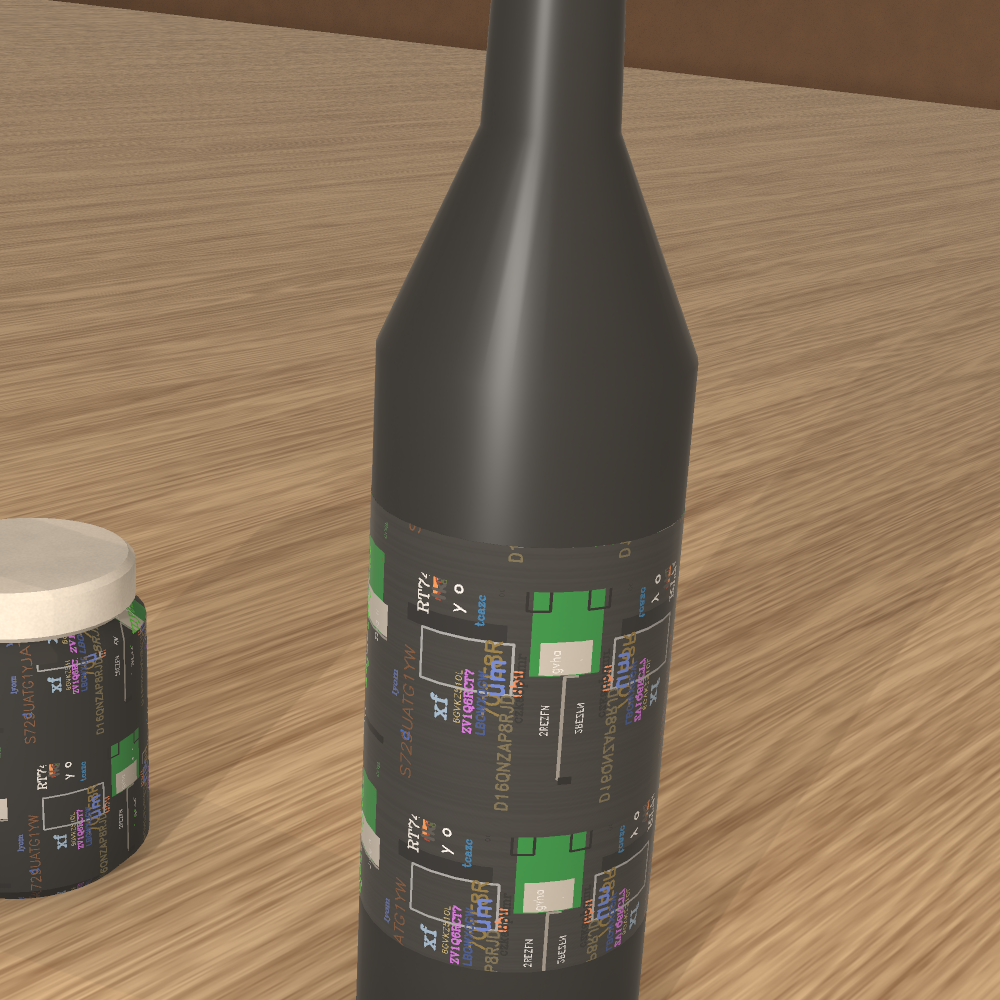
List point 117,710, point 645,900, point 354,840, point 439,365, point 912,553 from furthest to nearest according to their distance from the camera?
point 912,553 → point 354,840 → point 117,710 → point 645,900 → point 439,365

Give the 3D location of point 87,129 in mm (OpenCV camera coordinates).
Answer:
(-549, -493, 2218)

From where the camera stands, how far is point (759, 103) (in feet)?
10.23

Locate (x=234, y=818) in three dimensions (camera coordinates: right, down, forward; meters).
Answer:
(-0.087, 0.104, 0.545)

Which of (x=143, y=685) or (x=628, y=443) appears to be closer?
(x=628, y=443)

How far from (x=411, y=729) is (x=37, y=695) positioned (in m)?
0.13

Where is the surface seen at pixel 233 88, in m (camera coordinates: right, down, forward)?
(-0.456, -0.704, 2.852)

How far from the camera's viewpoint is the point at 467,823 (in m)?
0.39

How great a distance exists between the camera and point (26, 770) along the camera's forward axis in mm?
475

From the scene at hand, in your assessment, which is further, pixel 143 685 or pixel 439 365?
pixel 143 685

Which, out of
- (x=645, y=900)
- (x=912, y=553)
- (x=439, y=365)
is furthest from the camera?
(x=912, y=553)

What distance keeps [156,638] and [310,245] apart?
0.88 metres

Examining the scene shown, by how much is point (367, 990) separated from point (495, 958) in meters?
0.05

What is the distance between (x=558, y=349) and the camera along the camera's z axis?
1.176 ft

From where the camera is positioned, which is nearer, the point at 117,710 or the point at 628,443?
the point at 628,443

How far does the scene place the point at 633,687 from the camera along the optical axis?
39.2cm

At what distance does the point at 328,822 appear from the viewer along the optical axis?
0.55 m

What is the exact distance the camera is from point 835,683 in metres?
0.67

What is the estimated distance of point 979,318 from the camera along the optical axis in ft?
4.48

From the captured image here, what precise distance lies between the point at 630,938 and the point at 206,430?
0.59 m

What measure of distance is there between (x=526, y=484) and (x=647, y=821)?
103 millimetres

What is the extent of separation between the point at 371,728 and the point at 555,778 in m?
0.05

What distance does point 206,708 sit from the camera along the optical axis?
61.9 centimetres
